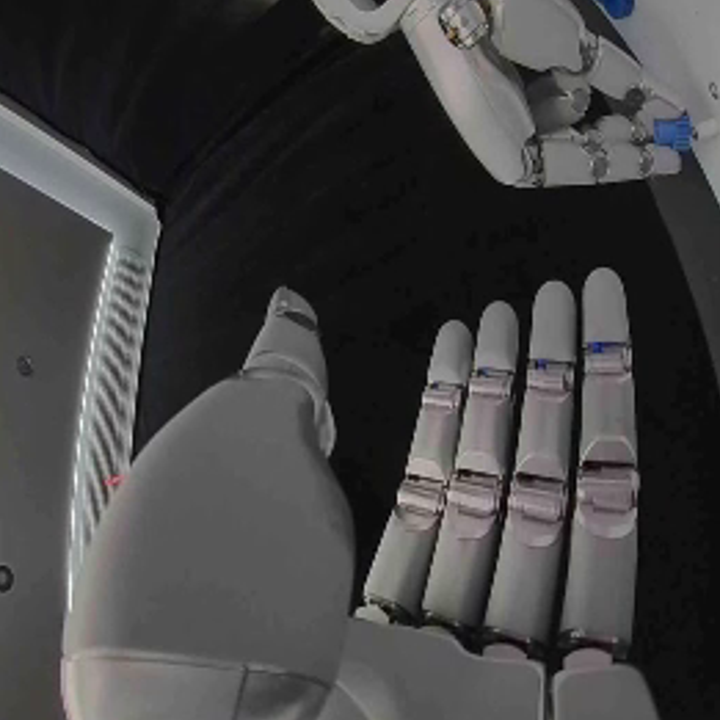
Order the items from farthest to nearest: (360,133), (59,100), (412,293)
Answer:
(59,100)
(360,133)
(412,293)

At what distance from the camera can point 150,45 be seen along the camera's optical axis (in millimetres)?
924

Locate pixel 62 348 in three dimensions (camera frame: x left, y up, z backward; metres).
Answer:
(1.082, 0.056, -1.103)

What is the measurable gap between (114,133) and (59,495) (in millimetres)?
1089

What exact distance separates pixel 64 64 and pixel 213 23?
0.57 metres

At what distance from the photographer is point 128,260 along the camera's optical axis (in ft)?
4.41

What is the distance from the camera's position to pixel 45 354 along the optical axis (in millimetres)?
1050

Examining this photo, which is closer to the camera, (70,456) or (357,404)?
(357,404)

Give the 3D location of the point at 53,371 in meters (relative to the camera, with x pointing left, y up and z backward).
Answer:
(1.089, -0.007, -1.063)

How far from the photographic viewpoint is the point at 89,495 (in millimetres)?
1037

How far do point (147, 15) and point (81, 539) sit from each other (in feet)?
4.45

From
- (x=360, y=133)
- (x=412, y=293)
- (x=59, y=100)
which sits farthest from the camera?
(x=59, y=100)

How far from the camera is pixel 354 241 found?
27.45 inches

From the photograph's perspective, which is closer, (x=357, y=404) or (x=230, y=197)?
(x=357, y=404)

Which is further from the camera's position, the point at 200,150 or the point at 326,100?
the point at 200,150

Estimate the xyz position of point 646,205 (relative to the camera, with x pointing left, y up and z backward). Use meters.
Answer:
(-0.284, 0.129, -0.301)

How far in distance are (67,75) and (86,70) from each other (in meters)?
0.09

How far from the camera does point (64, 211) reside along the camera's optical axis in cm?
118.5

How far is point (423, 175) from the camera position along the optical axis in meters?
0.66

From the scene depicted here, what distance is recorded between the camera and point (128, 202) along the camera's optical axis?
135.3cm

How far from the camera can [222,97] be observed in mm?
1112

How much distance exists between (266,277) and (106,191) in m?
1.01

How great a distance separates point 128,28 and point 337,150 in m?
0.80
